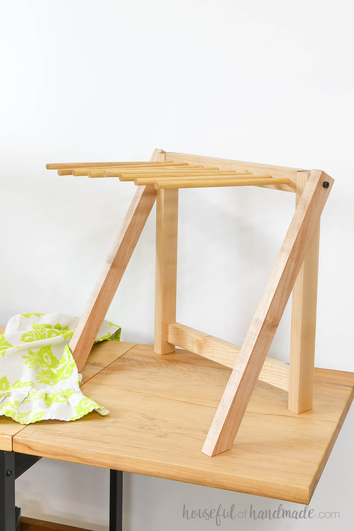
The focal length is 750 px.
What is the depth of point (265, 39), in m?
1.299
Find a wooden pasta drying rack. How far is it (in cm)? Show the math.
Position in the image: (272, 300)
Endpoints: (150, 160), (297, 412)
Apparent size = sqrt((297 - 150)^2 + (412 - 160)^2) = 292 px
True size ≈ 42.3 cm
Distance = focal length * true size / apparent size = 750 * 42.3 / 292 = 108.6 cm
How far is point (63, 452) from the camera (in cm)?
99.3
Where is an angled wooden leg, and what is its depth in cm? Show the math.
Position in the image: (267, 314)
Endpoints: (212, 454), (322, 172)
Apparent size = sqrt((322 - 212)^2 + (454 - 172)^2) = 303 px
True size ≈ 40.8 cm
Distance = focal length * true size / apparent size = 750 * 40.8 / 303 = 101.0 cm
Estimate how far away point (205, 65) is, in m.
1.346
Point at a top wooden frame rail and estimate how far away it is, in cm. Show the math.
Position in the image: (242, 168)
Endpoints: (165, 152), (308, 171)
Apparent size = sqrt((308 - 165)^2 + (171 - 152)^2) = 144 px
True size ≈ 21.4 cm
Distance = focal length * true size / apparent size = 750 * 21.4 / 144 = 111.5 cm
